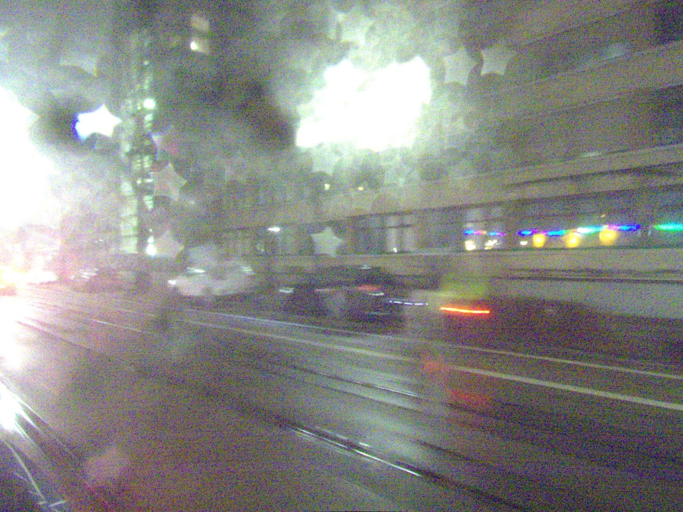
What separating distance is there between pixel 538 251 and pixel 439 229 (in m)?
6.26

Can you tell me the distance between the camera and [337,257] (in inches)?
1203

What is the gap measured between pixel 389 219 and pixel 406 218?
1.45 meters

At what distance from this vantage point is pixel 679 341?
7738mm

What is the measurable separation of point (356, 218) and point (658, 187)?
17.3 metres

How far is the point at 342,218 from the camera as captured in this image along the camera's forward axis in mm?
30338

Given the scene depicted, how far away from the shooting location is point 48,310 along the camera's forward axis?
1552 centimetres

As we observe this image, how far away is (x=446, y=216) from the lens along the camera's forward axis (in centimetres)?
2502

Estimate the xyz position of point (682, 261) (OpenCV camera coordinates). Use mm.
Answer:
(14067, 229, 16923)

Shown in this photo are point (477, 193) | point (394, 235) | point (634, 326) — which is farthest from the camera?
point (394, 235)

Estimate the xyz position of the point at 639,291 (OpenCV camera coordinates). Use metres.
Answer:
(7.65, 0.87, 10.59)

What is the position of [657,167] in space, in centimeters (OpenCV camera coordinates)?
(1348, -370, 1754)

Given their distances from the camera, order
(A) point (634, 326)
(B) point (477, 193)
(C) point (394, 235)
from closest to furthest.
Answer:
(A) point (634, 326) < (B) point (477, 193) < (C) point (394, 235)

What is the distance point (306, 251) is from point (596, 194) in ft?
68.3

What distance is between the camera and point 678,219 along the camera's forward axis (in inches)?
683

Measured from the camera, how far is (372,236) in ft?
95.4

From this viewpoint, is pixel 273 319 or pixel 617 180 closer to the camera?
pixel 273 319

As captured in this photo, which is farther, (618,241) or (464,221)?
(464,221)

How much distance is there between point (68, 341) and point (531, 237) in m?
20.3

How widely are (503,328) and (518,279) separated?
1461 cm

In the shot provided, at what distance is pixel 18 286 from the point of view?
72.4 feet

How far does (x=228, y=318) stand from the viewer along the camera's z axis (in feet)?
41.2

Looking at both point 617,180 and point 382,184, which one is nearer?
point 617,180
